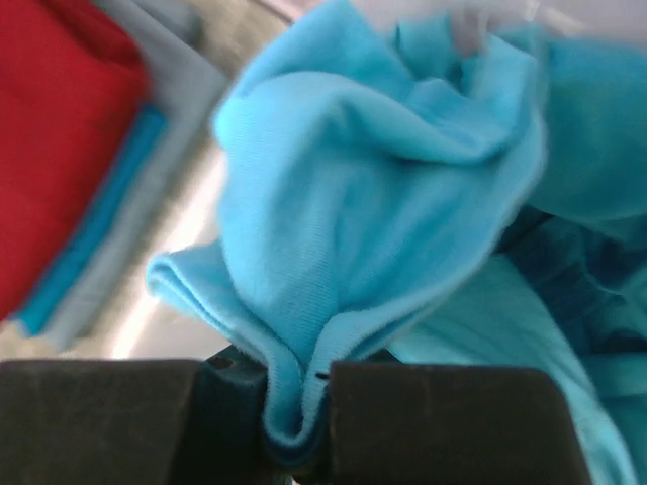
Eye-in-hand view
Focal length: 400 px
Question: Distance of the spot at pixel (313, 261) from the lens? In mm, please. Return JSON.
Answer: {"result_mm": 97}

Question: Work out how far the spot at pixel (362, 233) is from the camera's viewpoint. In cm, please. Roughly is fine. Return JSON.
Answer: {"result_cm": 11}

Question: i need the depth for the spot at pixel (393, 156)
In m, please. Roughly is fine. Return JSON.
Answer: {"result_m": 0.12}

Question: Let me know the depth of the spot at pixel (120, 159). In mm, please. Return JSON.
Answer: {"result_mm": 270}

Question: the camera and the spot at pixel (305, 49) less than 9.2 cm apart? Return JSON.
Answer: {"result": false}

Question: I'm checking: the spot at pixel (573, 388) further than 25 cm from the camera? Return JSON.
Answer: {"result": false}

